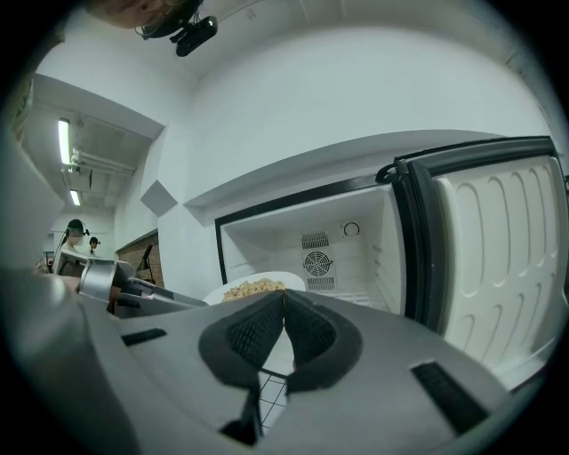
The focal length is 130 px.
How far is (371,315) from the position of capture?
6.2 cm

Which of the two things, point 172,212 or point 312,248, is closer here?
point 312,248

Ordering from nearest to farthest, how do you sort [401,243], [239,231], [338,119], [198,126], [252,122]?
1. [401,243]
2. [239,231]
3. [338,119]
4. [252,122]
5. [198,126]

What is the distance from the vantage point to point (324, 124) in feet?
1.437

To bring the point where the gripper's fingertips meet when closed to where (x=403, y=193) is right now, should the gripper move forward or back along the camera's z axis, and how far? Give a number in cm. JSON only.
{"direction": "forward", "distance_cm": 3.4}

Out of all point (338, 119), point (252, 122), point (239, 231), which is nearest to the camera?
point (239, 231)

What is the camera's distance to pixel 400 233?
16.1 cm

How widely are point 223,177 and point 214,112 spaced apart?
558 mm

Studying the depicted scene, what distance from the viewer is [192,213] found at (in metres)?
0.789

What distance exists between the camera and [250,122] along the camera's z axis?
0.563m

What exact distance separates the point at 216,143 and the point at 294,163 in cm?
48.6

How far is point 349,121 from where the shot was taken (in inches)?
15.91

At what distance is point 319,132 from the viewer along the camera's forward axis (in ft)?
1.463

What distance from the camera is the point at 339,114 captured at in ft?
1.371

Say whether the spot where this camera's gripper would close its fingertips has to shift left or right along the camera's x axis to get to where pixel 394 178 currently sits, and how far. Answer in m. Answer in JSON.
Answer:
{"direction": "right", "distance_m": 0.171}

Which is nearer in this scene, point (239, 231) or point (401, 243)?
point (401, 243)

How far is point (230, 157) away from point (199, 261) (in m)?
0.668

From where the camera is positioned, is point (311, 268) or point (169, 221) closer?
point (311, 268)

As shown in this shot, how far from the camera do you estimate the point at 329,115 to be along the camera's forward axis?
0.432 m

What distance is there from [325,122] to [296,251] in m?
0.512

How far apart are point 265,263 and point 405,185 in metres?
0.430

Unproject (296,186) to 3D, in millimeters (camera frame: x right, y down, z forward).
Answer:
(54, -191, 623)

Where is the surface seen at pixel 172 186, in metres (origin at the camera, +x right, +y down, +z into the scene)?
(-0.694, -0.249, 0.671)

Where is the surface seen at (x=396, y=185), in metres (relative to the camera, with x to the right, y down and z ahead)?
(0.164, -0.061, 0.161)

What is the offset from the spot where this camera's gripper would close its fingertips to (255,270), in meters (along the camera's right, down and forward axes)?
(-0.085, 0.086, 0.297)

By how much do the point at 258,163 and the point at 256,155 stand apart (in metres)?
0.043

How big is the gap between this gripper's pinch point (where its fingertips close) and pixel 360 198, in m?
0.194
